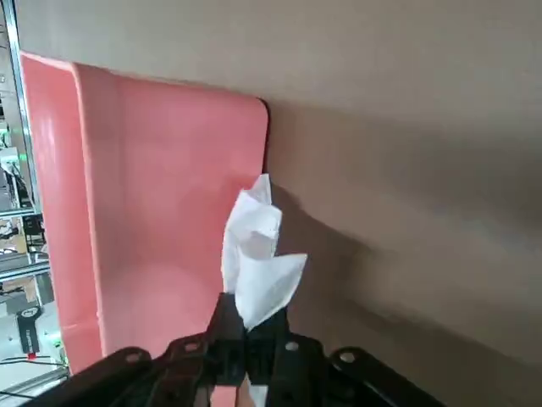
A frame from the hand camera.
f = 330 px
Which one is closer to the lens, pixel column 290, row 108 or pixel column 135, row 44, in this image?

pixel column 290, row 108

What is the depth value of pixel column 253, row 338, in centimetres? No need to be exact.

12 cm

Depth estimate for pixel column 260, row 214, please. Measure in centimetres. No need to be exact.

17 cm

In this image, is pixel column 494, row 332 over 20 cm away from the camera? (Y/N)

N

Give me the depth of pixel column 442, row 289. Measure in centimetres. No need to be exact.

13 cm

